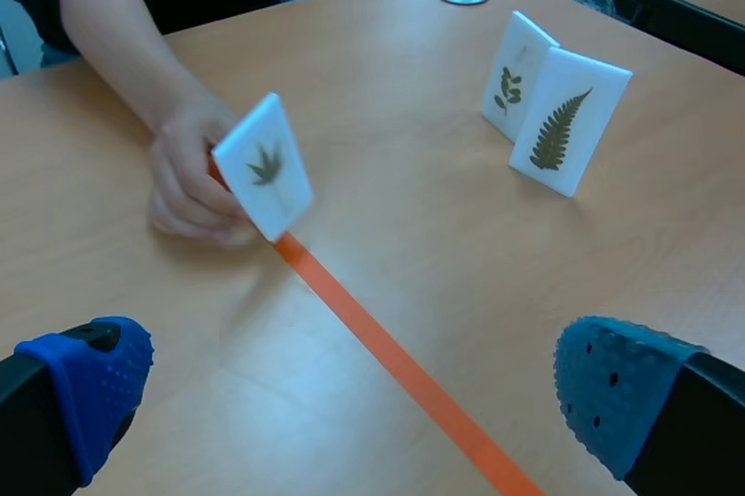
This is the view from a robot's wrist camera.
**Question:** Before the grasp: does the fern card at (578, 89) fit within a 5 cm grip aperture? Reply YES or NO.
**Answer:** NO

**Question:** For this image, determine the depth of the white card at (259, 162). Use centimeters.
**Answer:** approx. 34.8 cm

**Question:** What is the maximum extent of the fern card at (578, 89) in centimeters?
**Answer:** approx. 10.2 cm

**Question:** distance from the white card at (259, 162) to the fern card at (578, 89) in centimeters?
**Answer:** approx. 26.2 cm

